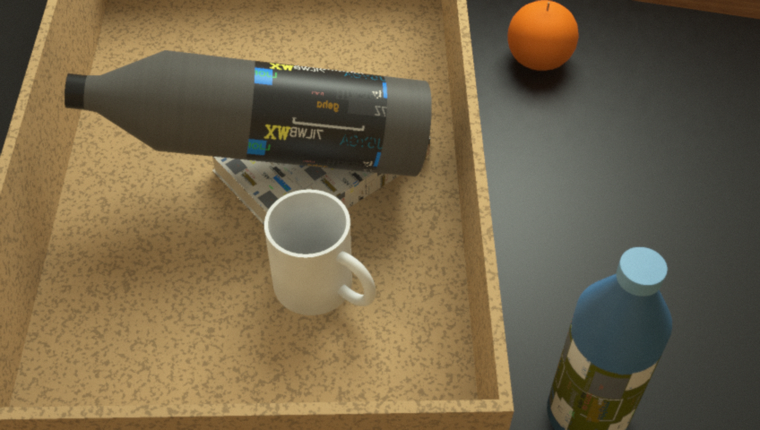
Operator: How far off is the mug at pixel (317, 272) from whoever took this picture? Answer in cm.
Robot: Roughly 78.1 centimetres
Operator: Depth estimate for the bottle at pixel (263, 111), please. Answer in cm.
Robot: Roughly 80.4 centimetres
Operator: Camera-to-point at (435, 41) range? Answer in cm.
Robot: Roughly 104.9 centimetres
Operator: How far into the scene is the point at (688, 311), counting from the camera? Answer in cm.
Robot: Roughly 83.7 centimetres
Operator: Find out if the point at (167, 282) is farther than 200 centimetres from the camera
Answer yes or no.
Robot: No
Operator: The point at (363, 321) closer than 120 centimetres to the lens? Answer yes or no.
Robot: Yes
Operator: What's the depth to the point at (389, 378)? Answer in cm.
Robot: Roughly 79.2 centimetres
